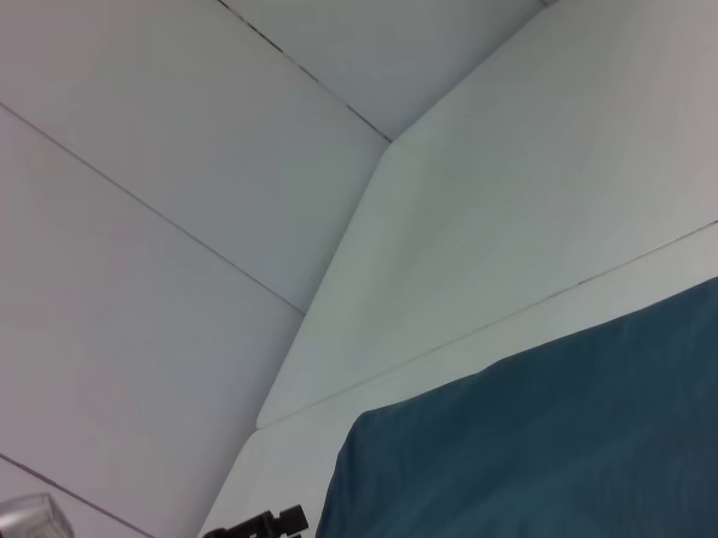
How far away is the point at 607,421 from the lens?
1.371 feet

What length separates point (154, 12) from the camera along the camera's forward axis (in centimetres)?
113.6

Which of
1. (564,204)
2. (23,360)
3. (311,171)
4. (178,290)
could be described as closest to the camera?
(564,204)

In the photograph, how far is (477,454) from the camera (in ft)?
1.662

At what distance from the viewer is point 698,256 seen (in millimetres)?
439

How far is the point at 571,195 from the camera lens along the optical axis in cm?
62.3

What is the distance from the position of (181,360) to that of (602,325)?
2.179ft

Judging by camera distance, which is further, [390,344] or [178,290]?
[178,290]

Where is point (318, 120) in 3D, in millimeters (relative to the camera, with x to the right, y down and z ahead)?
(-68, -251, 1239)

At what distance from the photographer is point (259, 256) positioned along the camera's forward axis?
1111mm

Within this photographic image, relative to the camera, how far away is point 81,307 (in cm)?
95.3

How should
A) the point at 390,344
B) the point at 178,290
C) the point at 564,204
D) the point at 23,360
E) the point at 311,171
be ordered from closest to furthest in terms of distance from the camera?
1. the point at 564,204
2. the point at 390,344
3. the point at 23,360
4. the point at 178,290
5. the point at 311,171

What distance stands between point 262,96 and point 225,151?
12.5cm

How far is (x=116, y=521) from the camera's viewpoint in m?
0.895

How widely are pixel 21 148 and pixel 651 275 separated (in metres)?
0.831

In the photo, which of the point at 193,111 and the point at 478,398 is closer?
the point at 478,398

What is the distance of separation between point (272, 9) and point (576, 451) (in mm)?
941

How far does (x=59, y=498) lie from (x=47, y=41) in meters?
0.620

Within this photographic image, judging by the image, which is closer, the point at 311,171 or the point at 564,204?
the point at 564,204

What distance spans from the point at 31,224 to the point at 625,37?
0.743m

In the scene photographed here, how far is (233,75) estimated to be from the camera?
46.35 inches

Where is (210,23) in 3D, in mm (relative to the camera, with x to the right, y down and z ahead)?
(-237, -392, 1180)

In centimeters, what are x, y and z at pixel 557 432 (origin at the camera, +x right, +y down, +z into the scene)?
(12.2, 10.1, 44.9)
